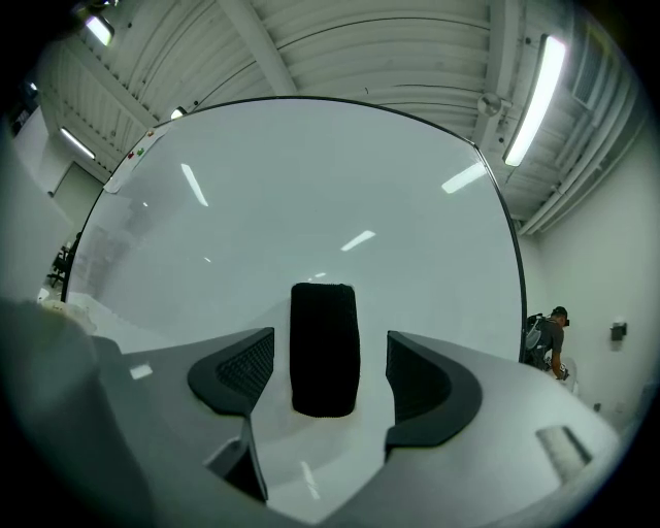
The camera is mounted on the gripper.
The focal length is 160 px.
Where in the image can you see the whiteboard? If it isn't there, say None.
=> [309, 196]
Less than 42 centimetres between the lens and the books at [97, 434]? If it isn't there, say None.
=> None
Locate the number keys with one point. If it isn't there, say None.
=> None
